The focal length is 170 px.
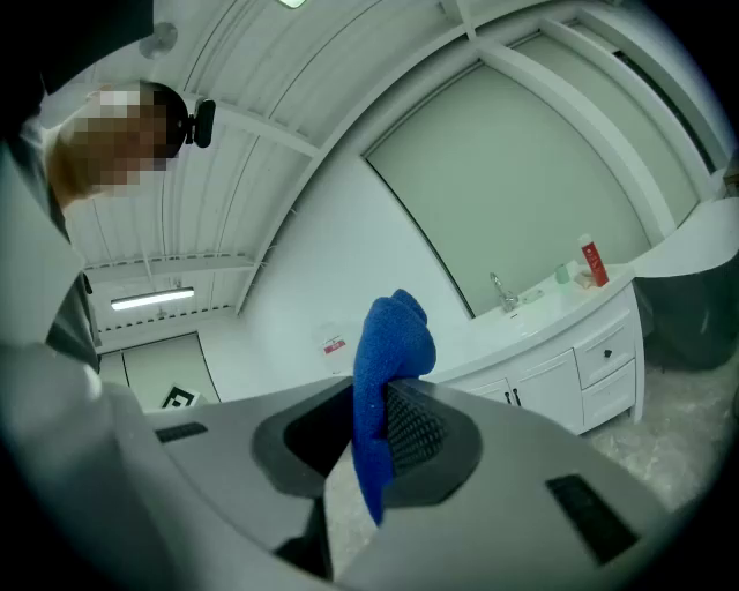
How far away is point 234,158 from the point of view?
1157 millimetres

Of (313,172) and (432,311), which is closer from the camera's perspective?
(432,311)

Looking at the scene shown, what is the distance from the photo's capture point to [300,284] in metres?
2.08

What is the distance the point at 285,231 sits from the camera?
213.8 cm

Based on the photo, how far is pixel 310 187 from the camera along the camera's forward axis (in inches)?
70.15

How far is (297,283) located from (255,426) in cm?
225.3

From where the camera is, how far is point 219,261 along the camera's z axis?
207.3cm

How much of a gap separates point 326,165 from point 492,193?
1.62 m

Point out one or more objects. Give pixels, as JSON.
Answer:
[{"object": "blue cloth", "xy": [390, 336]}]

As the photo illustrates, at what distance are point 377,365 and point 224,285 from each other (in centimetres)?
387.1

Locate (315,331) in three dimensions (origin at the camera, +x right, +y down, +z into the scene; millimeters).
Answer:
(-499, 375, 1539)

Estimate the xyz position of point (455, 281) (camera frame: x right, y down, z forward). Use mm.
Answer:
(637, -76, 1215)

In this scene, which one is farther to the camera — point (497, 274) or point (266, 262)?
point (266, 262)

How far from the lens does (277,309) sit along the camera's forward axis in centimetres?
252.6

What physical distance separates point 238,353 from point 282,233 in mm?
2892

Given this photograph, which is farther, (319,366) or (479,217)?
(319,366)

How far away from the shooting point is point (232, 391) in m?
2.68

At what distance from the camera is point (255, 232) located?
7.124ft
